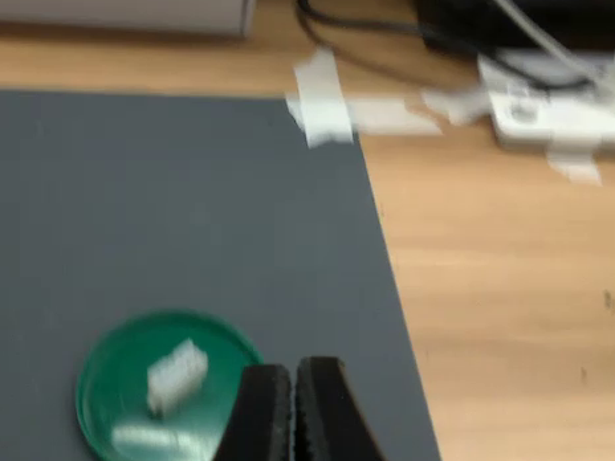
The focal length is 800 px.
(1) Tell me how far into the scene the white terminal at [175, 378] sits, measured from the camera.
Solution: 349 mm
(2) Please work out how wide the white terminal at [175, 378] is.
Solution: 33 mm
